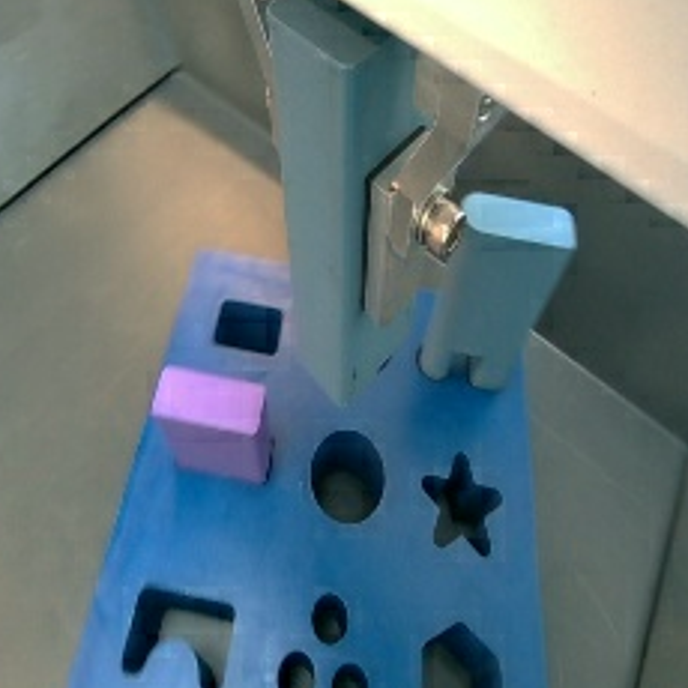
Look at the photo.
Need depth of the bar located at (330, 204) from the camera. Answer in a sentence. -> In camera coordinates, the bar located at (330, 204) has a depth of 124 mm.
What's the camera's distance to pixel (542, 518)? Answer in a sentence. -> The picture puts pixel (542, 518) at a depth of 316 mm.
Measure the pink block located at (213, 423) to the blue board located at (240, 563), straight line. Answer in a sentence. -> Taking depth into account, the pink block located at (213, 423) and the blue board located at (240, 563) are 63 mm apart.
